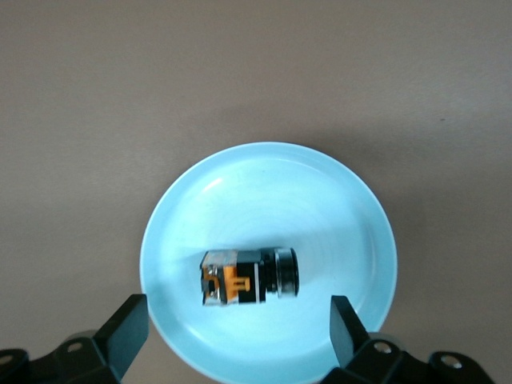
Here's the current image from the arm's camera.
Which half of the picture (right or left) would you mask so that the part of the blue plate at (335, 201) stays visible?
Left

With x growing to the right, is centre_x minus the blue plate at (335, 201)'s x greater than zero?
No

